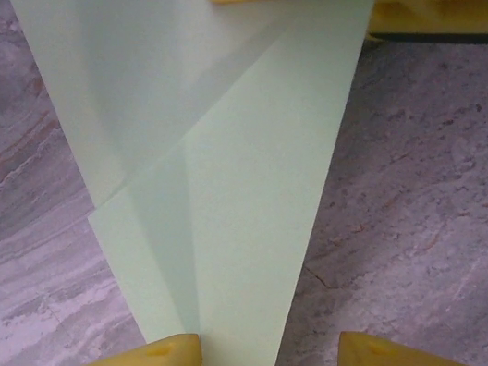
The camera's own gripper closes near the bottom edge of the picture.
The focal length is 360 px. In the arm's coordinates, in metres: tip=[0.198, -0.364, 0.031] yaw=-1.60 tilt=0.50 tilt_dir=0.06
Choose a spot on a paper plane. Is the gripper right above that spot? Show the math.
Paper plane: at (230, 207)
Where the gripper would land: (268, 346)
Error right in the picture: about -0.010 m
Error up in the picture: about 0.038 m
Picture right, in the arm's axes = (cos(yaw), sin(yaw)) = (cos(-1.60), sin(-1.60)) = (-0.029, -1.000)
Picture up, in the arm's axes = (-sin(yaw), cos(yaw)) = (1.000, -0.029)
Move = error right * picture right + error up * picture up = -0.010 * (-0.029, -1.000) + 0.038 * (1.000, -0.029) = (0.038, 0.009) m
Goal = tip + move = (0.198, -0.364) + (0.038, 0.009) = (0.236, -0.355) m
Distance to move = sqrt(0.038^2 + 0.009^2) = 0.039 m
Lined up (within 0.02 m)? 0.039 >= 0.02, so no
